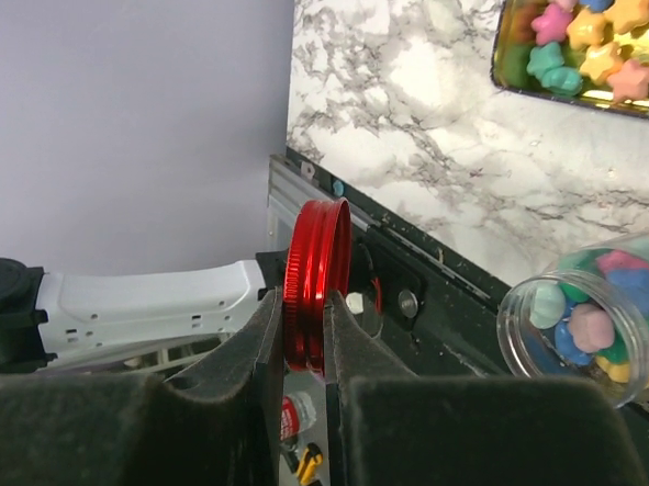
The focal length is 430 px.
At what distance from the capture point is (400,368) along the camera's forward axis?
8.4 centimetres

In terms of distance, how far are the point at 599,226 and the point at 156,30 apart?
551mm

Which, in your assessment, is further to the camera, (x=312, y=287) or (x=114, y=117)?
(x=114, y=117)

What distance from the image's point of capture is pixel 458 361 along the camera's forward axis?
0.412 meters

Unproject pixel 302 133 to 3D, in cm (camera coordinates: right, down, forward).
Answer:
(-3.2, -15.8, 62.0)

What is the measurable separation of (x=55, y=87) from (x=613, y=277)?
610 mm

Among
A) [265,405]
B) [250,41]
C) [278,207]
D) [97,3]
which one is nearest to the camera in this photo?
[265,405]

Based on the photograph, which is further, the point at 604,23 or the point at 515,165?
the point at 515,165

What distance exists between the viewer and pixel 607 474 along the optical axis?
2.9cm

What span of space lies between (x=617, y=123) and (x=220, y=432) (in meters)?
0.305

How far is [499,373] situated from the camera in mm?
375

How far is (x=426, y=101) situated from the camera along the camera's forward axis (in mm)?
400

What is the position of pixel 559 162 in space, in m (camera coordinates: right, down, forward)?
(0.165, -0.056, 0.299)

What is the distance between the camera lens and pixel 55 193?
581 mm

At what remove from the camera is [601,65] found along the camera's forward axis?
24.8 centimetres

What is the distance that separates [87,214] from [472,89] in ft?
1.767

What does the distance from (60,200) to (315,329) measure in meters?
0.593

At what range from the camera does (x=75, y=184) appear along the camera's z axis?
0.589m

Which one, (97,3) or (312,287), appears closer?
(312,287)

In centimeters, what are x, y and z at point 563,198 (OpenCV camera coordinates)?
(16.9, -3.2, 30.1)

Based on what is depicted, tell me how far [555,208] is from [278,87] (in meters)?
0.483

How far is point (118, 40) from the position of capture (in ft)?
1.764

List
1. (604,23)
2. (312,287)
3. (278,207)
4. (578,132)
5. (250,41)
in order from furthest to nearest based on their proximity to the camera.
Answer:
(278,207) > (250,41) > (578,132) > (604,23) > (312,287)
